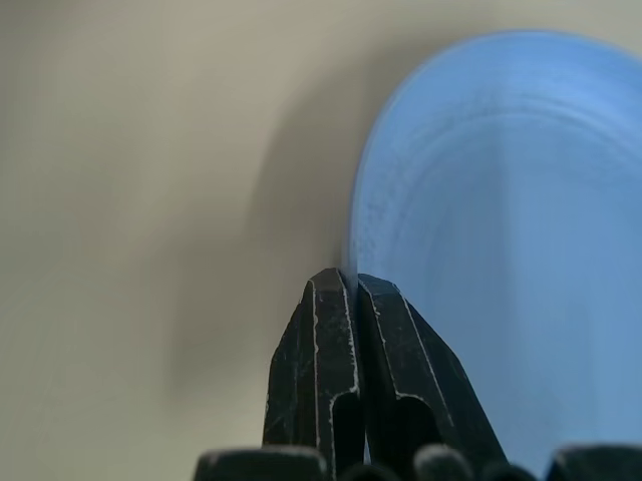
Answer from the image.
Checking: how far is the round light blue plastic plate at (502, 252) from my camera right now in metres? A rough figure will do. 0.13 meters
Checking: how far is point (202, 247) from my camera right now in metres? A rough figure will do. 0.12 meters
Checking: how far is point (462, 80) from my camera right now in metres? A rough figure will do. 0.13 meters
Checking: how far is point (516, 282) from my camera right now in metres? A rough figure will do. 0.13 meters
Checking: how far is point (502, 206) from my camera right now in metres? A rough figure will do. 0.13 meters
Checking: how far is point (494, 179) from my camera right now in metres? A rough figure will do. 0.14 meters
